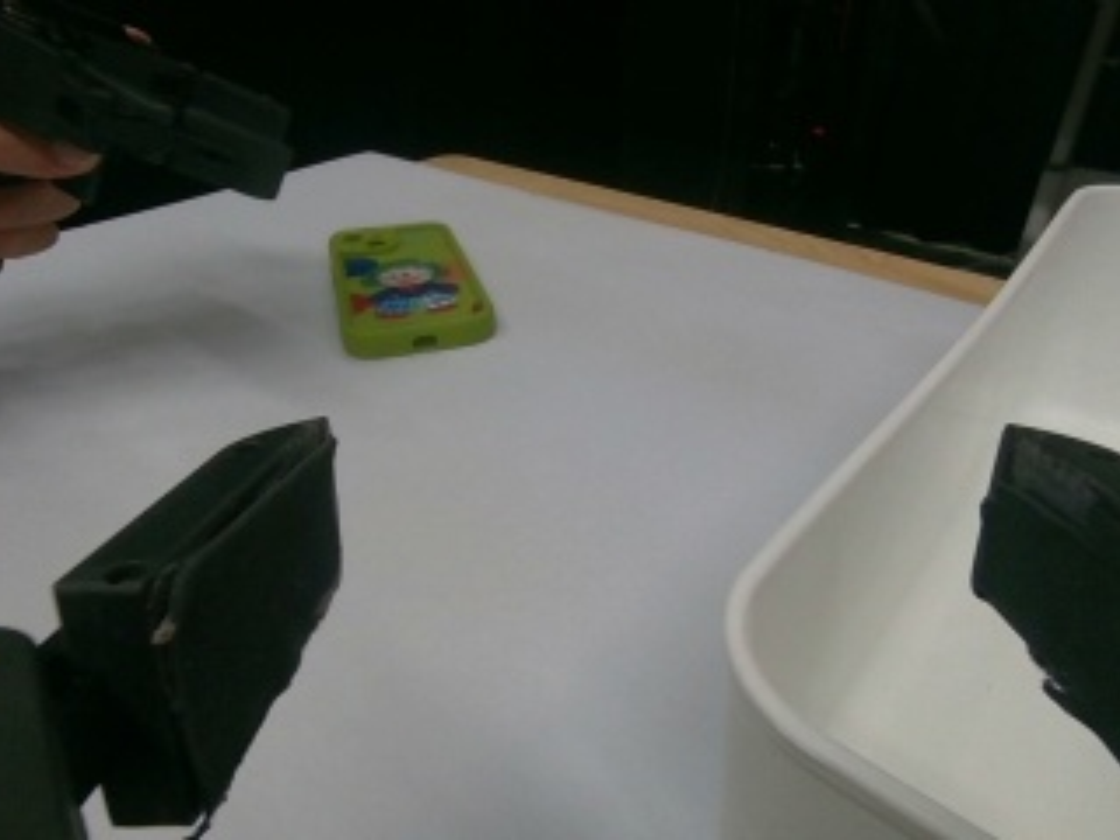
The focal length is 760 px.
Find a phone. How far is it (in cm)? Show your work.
Pixel: (414, 302)
Edges: (339, 298), (477, 276)
Size in the image = √((477 − 339)² + (298 − 276)²) = 140 px
True size ≈ 7.3 cm
Depth = focal length × true size ÷ size in the image = 760 × 7.3 ÷ 140 = 39.6 cm
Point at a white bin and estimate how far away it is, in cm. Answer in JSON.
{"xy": [904, 740], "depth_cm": 19.1}
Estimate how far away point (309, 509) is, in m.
0.083
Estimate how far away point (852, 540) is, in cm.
14.4
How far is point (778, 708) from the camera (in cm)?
9.0
